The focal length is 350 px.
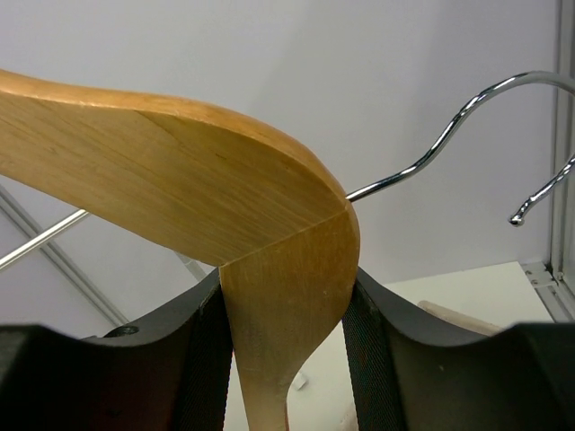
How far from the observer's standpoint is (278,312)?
111 millimetres

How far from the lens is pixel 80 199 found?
0.088 meters

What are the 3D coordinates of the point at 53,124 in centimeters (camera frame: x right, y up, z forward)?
(-5.3, 2.1, 7.7)

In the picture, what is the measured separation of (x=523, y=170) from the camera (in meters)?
0.679

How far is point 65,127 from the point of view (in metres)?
0.077

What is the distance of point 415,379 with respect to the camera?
0.184ft

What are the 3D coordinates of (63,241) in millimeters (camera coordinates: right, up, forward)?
(-613, -61, 938)

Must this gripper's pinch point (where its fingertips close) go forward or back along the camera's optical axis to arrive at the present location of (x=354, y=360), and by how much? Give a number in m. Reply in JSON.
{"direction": "back", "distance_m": 0.037}

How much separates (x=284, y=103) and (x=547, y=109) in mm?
465

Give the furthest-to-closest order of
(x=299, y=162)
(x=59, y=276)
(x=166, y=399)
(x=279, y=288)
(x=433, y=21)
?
(x=59, y=276) > (x=433, y=21) > (x=279, y=288) > (x=299, y=162) > (x=166, y=399)

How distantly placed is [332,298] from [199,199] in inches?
2.02

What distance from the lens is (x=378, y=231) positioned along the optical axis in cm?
80.4

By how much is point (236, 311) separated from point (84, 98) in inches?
2.81

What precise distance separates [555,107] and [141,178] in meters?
0.736

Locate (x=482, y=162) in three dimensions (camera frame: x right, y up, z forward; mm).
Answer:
(373, 110, 680)

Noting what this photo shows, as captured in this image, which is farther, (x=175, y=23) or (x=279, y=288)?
(x=175, y=23)

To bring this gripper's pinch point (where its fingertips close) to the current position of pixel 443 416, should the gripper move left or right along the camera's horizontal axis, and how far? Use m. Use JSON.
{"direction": "right", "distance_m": 0.025}

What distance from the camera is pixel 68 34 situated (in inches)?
24.44

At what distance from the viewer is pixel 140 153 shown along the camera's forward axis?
0.080 metres

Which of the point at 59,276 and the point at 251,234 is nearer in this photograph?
the point at 251,234

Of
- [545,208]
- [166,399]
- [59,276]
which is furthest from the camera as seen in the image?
[59,276]

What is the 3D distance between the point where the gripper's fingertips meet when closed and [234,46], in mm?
565

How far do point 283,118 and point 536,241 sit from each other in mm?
619

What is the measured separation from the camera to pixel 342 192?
3.73 inches

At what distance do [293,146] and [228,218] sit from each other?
25 millimetres

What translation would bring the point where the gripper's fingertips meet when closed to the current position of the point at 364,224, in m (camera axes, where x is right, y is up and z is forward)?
(0.168, 0.007, 0.649)

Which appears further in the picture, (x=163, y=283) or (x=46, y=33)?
(x=163, y=283)
